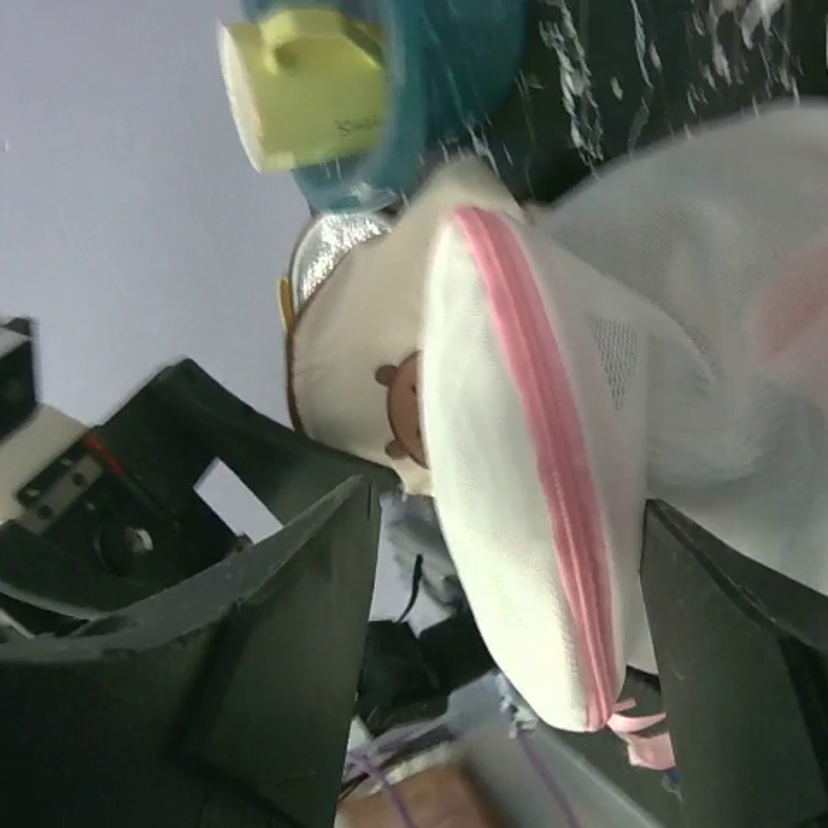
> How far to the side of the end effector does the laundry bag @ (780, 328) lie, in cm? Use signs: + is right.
6.6
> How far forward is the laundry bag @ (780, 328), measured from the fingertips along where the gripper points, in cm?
3.8
